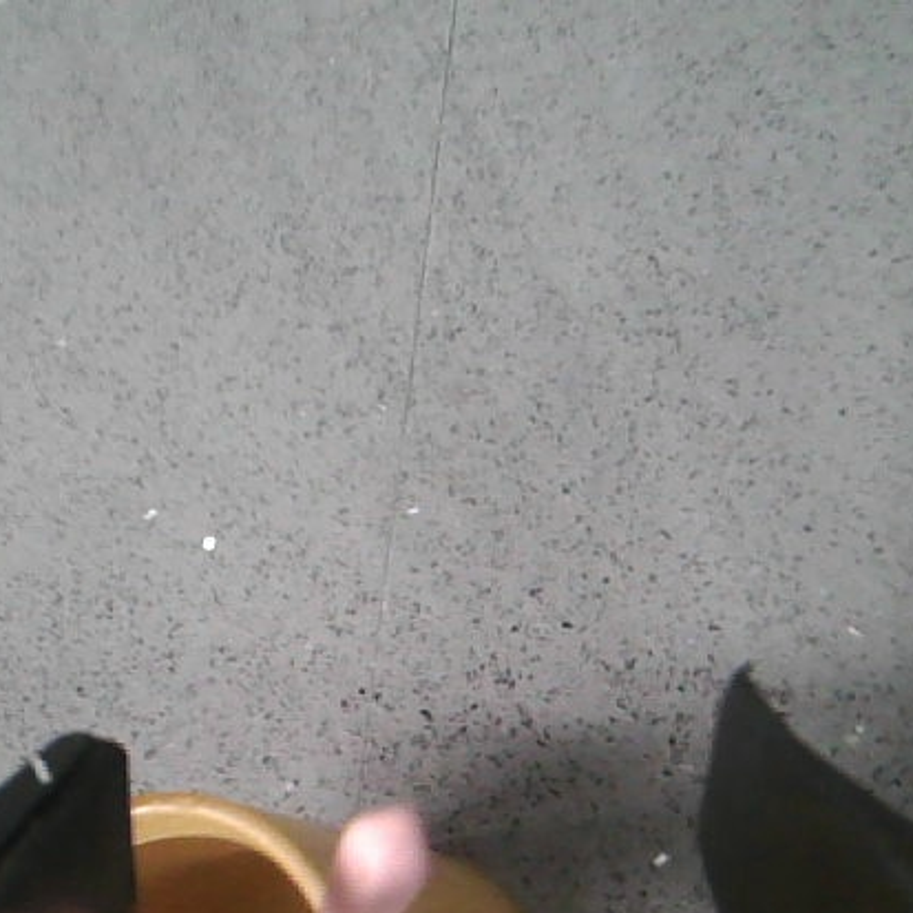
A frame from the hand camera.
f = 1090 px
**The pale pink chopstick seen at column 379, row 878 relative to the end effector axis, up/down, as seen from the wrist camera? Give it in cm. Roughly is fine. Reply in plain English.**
Offset is 5 cm down.

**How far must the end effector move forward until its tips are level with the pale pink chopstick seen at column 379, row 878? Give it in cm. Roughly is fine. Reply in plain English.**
Around 5 cm forward.

